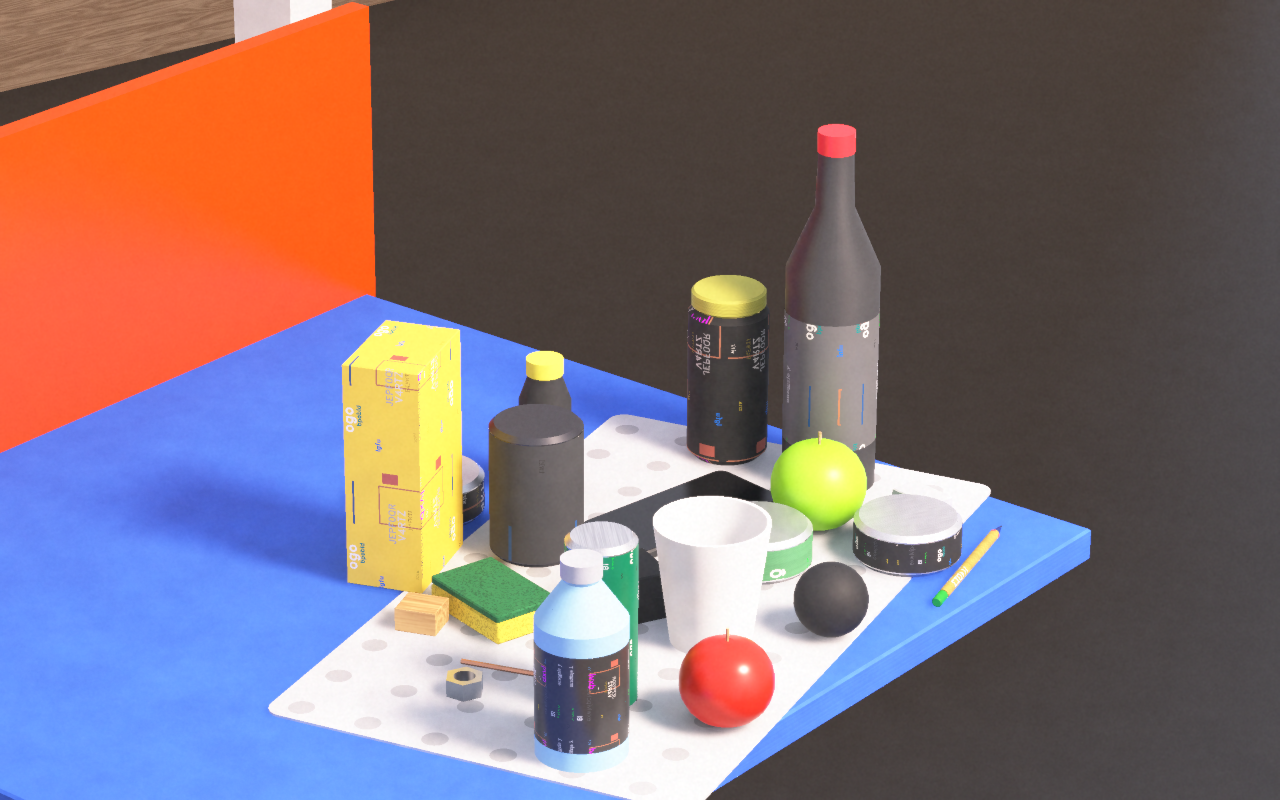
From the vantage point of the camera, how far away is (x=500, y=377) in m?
3.469

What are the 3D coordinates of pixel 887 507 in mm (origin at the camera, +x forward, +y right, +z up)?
(3146, 194, -84)

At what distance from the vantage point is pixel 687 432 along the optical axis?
331.2 cm

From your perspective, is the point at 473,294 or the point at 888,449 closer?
the point at 888,449

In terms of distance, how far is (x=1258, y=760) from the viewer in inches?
179.18

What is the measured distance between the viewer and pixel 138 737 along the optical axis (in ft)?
9.431

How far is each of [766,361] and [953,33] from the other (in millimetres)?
3701

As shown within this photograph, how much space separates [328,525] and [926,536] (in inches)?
18.83

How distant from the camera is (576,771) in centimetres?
282.5

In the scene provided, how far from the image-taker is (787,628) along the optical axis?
119.36 inches

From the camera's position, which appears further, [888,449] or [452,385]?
[888,449]

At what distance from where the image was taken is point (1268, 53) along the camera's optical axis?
6817 millimetres

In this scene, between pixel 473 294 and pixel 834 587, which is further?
pixel 473 294

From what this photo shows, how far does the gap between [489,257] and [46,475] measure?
269.2 cm

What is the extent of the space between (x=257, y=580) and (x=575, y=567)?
0.411 meters

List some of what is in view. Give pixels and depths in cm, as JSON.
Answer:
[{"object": "block", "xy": [421, 614], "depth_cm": 301.2}, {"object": "can", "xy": [534, 482], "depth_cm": 309.1}]

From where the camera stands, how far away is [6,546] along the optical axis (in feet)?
10.366

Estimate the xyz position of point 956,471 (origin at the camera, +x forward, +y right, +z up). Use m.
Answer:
(5.262, 0.414, -0.094)
